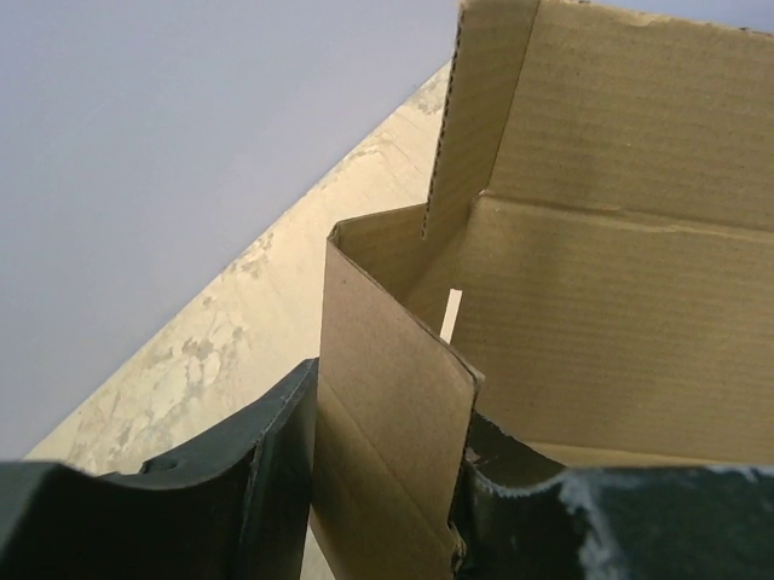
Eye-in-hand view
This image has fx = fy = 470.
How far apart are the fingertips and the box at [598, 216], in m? 0.092
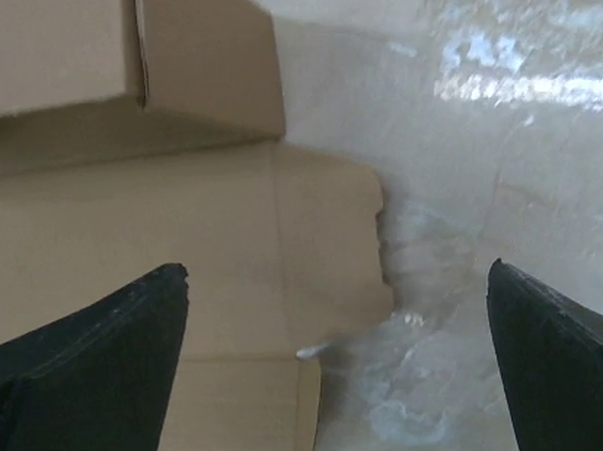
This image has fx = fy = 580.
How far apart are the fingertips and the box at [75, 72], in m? 0.085
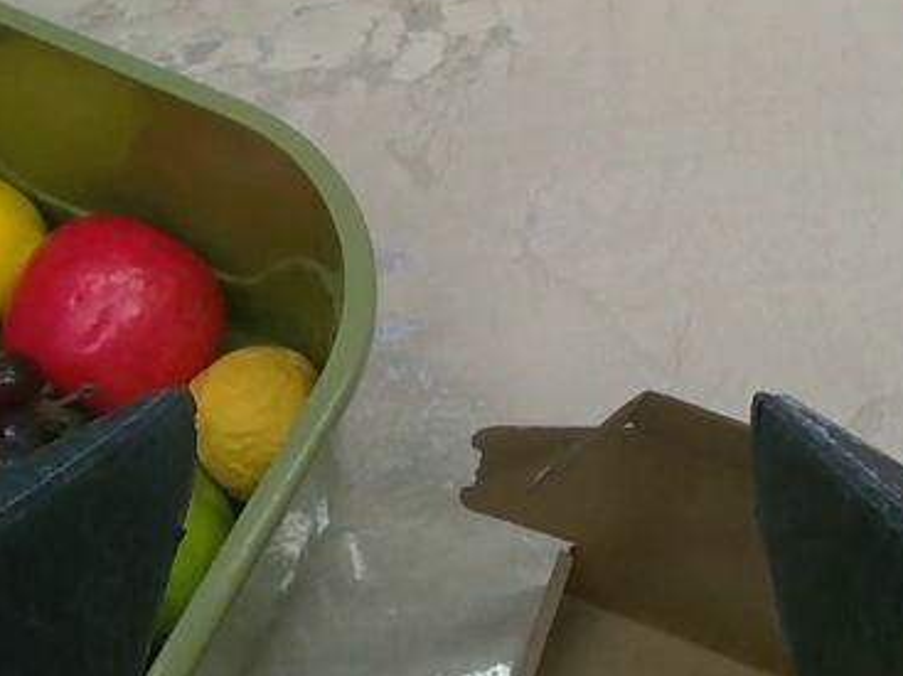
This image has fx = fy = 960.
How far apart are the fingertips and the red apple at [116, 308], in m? 0.233
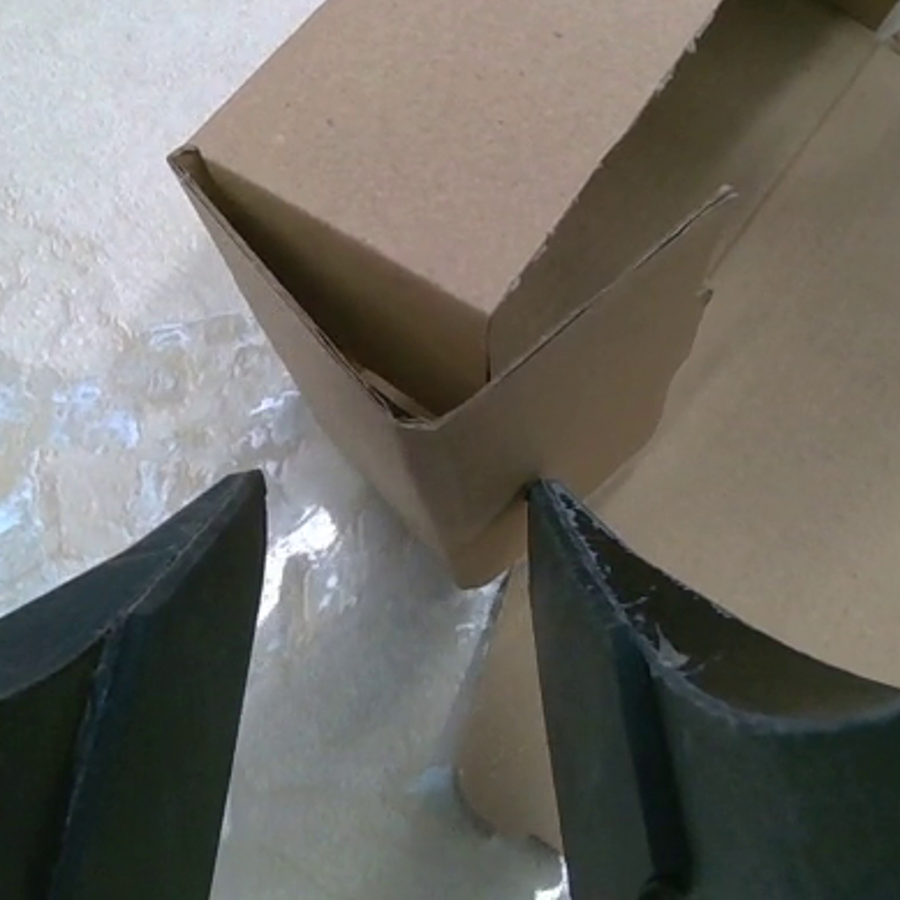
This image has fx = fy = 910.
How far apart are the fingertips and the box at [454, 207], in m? 0.056
